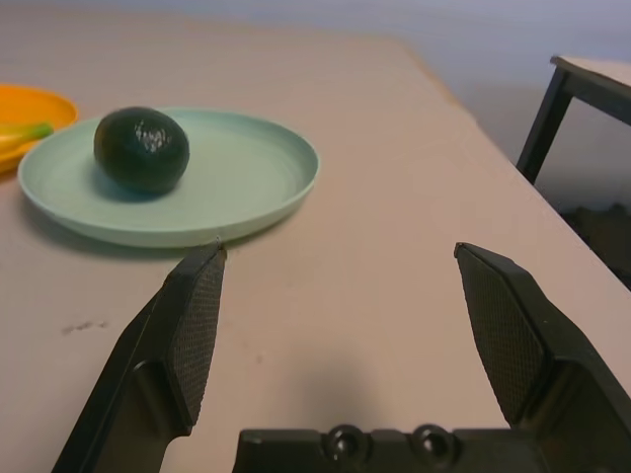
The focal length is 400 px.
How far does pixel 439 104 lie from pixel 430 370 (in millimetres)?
446

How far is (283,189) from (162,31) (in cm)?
55.3

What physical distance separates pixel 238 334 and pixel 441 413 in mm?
100

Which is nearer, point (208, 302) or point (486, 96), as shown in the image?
point (208, 302)

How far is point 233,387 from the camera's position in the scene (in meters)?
0.173

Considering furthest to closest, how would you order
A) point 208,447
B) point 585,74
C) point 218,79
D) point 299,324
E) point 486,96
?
1. point 486,96
2. point 585,74
3. point 218,79
4. point 299,324
5. point 208,447

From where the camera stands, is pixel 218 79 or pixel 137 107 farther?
pixel 218 79

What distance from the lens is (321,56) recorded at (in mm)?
671

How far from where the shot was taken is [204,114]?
360 mm

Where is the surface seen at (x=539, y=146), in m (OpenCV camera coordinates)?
(0.444, -0.179, 0.792)

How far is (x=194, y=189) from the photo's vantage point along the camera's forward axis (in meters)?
0.290

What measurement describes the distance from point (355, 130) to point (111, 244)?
283 millimetres

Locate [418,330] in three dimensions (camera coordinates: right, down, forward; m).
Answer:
(0.056, 0.051, 0.217)

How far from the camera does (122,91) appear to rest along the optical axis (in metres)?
0.434

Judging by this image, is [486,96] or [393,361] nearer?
[393,361]

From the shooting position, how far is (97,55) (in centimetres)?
52.9

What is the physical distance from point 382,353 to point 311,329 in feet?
0.123

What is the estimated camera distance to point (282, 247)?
251 mm

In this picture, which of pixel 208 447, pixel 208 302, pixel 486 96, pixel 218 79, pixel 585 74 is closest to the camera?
pixel 208 302

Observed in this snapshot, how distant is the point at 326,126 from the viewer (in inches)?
16.90

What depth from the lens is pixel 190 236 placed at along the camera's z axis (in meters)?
0.214

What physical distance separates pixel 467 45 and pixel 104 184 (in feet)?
2.759

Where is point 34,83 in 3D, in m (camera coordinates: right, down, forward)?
(-0.306, -0.167, 0.423)
